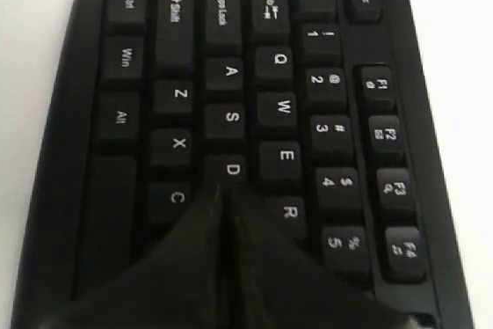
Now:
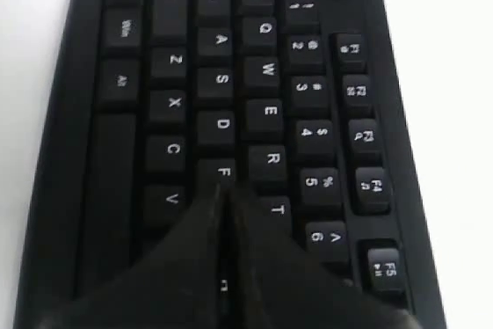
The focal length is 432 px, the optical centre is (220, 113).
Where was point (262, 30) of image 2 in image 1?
[277, 61]
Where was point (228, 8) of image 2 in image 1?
[239, 35]
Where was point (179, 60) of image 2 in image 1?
[185, 94]
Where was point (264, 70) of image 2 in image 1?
[280, 107]
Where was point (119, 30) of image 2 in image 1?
[119, 59]
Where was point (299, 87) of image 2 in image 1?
[319, 128]
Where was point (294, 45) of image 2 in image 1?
[314, 78]
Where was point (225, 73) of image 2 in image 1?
[235, 110]
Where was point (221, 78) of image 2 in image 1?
[231, 116]
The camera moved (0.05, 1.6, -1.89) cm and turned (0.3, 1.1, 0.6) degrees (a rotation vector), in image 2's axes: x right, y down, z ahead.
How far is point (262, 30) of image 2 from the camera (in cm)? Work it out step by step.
Same point in image 1: (277, 61)
Lens distortion: small
With the camera's turn undone = (277, 61) rotated by (-0.3, -1.1, -0.6) degrees = (268, 63)
Disparity in y = 63 - 30 = 33 px
Pixels from centre = 63 - 113 = -50 px
Depth = (focal length · move down - pixels from centre · move ahead) / disparity = (432 · 1.6 - (-50) · (-1.89)) / 33 = (691.2 - 94.5) / 33 = 596.7 / 33 = 18.1 cm
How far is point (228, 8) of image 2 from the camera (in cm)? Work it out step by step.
Same point in image 1: (239, 35)
Lens distortion: small
With the camera's turn undone = (239, 35) rotated by (-0.3, -1.1, -0.6) degrees = (230, 37)
Disparity in y = 37 - 8 = 29 px
Pixels from centre = 37 - 113 = -76 px
Depth = (focal length · move down - pixels from centre · move ahead) / disparity = (432 · 1.6 - (-76) · (-1.89)) / 29 = (691.2 - 143.64) / 29 = 547.56 / 29 = 18.9 cm
